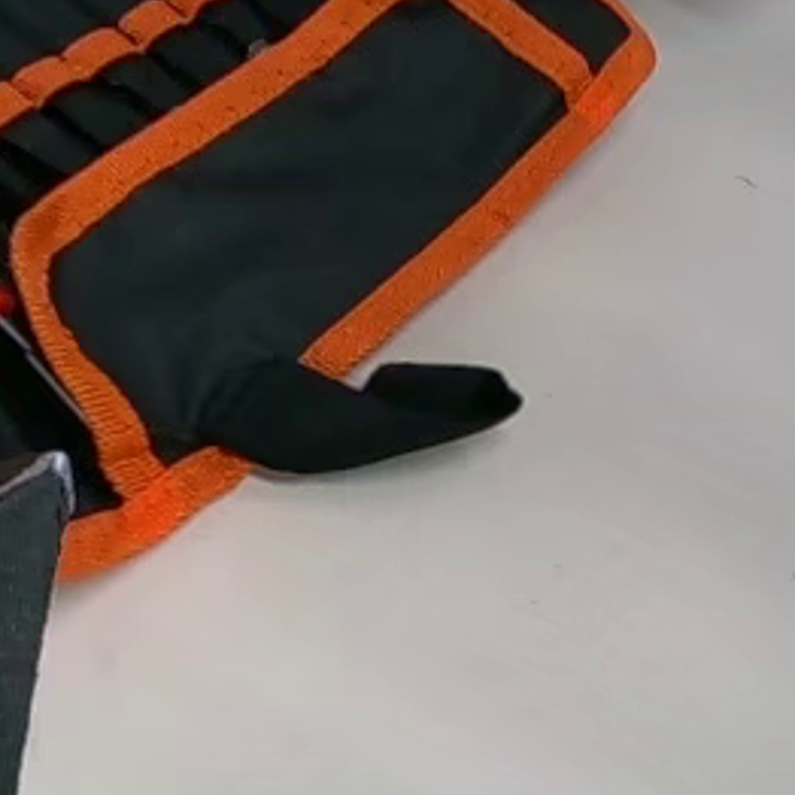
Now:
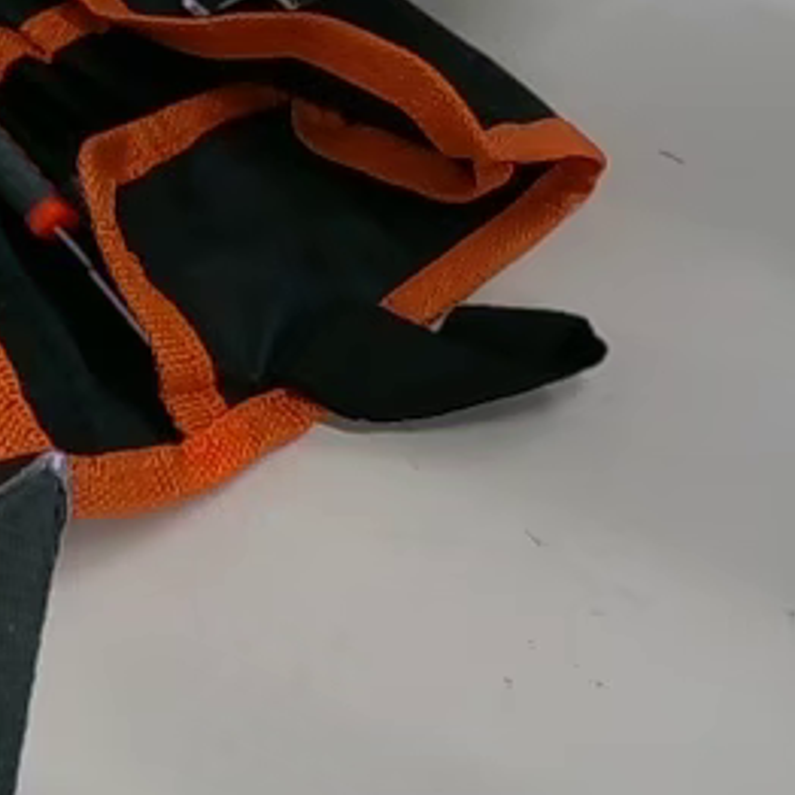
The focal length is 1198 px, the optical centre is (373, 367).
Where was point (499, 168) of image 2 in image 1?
moved
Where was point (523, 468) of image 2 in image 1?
[572, 427]
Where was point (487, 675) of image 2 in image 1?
[517, 590]
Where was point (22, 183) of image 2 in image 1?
moved
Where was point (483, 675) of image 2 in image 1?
[514, 590]
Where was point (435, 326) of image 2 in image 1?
moved
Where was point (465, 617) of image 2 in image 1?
[505, 541]
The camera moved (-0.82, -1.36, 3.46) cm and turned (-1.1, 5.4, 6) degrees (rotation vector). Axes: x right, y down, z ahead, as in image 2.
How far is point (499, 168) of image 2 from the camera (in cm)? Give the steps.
Match in image 1: it moved, so can't triangulate
Estimated depth ≈ 22.7 cm
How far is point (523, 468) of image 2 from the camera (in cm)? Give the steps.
Match in image 1: (572, 427)
Lens distortion: small
Corrected for the turn = (572, 427) rotated by (1.1, -5.4, -6) degrees = (461, 388)
Disparity in y = 388 - 468 = -80 px
Pixels from centre = 388 - 367 = 21 px
Depth = (focal length * move down - pixels from centre * move ahead) / disparity = (1198 * (-1.36) - 21 * 3.46) / (-80) = (-1629.28 - 72.66) / (-80) = -1701.94 / (-80) = 21.3 cm
